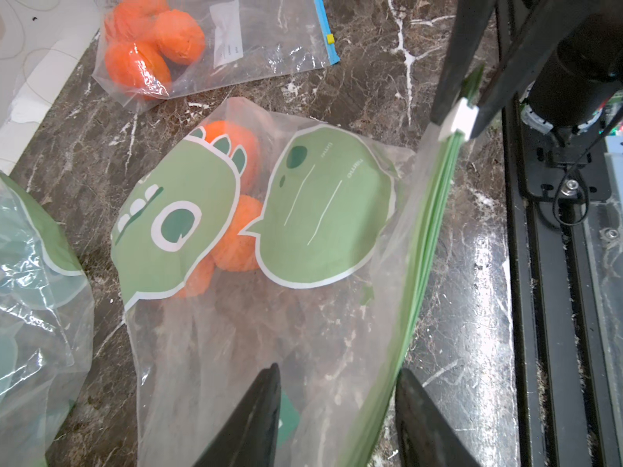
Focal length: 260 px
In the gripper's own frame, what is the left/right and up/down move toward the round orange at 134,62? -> left: 26.5 centimetres / up: 11.9 centimetres
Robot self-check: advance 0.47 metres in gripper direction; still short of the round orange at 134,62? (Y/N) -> N
